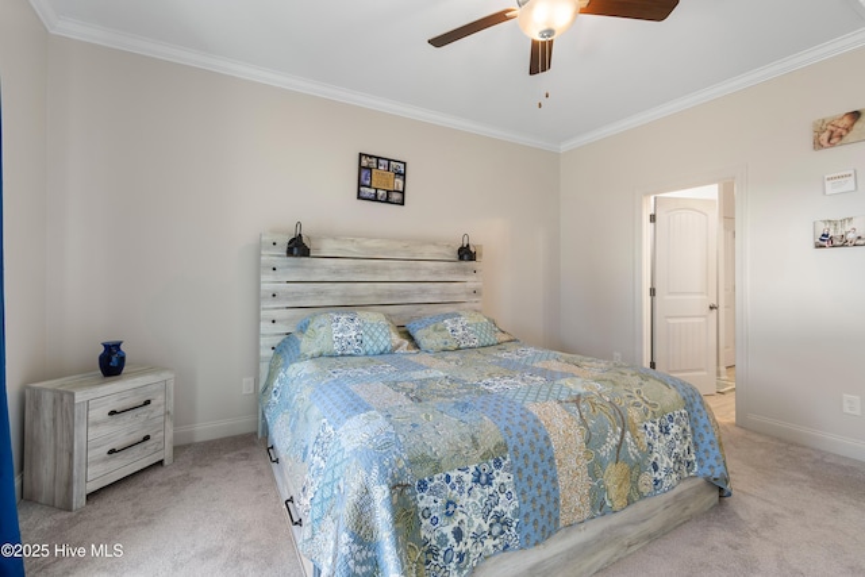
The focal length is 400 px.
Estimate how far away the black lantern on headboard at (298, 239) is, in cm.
270.1
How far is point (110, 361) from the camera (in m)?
2.14
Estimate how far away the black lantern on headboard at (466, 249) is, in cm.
348.4
